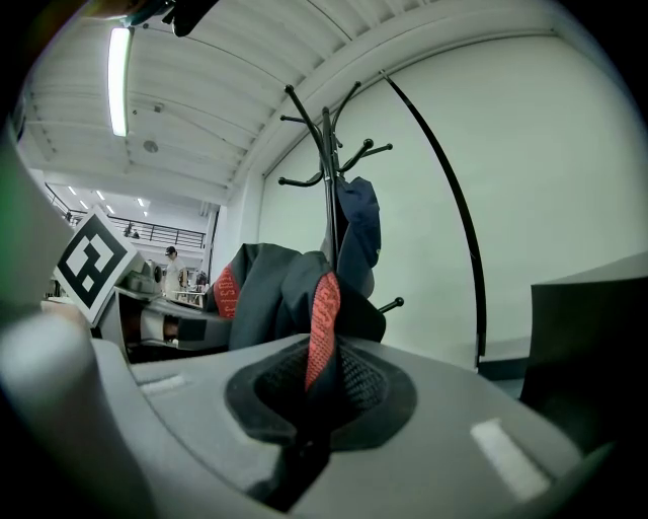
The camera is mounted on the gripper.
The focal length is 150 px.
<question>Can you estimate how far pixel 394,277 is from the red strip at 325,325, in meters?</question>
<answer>0.568 m</answer>
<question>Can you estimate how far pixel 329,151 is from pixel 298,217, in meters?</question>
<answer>0.816 m</answer>
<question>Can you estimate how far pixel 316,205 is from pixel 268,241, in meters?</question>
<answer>0.698 m</answer>
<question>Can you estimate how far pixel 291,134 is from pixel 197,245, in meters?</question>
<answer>6.921 m</answer>
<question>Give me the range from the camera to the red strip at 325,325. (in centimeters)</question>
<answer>8.8 cm</answer>
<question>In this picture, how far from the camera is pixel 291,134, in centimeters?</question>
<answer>131.5 cm</answer>
